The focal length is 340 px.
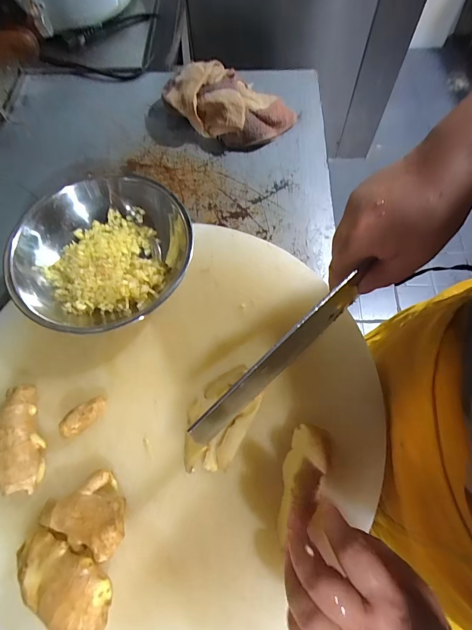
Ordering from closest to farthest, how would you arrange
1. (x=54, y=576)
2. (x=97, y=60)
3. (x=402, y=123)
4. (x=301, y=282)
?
(x=54, y=576)
(x=301, y=282)
(x=97, y=60)
(x=402, y=123)

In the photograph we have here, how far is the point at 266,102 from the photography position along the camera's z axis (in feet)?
1.73

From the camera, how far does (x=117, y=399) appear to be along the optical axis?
1.093 feet

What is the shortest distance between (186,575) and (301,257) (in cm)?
36.1

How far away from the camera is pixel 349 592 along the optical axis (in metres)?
0.21

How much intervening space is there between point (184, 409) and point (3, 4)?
58.6 cm

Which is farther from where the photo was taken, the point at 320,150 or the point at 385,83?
the point at 385,83

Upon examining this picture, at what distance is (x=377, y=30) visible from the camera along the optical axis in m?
1.09

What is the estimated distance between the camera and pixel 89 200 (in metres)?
0.39

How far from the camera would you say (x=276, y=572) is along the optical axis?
0.902 ft

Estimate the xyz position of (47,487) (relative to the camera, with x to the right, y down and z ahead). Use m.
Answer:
(-0.170, 0.156, 0.305)

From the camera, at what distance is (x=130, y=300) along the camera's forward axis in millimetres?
362

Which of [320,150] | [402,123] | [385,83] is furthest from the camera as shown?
[402,123]

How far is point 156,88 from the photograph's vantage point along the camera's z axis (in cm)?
57.1

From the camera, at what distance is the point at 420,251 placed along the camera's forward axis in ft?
0.75

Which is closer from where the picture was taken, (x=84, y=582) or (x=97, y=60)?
(x=84, y=582)

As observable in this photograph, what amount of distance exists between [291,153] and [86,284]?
1.204 feet

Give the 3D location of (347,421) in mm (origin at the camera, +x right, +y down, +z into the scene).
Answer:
(107, 102, 325)

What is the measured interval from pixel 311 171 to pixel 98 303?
1.195 feet

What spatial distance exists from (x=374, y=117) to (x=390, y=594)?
1.65 meters

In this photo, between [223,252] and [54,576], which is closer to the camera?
[54,576]

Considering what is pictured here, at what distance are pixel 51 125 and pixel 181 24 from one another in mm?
687

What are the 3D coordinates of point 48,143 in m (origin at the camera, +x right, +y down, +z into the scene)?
(-0.306, -0.280, 0.552)
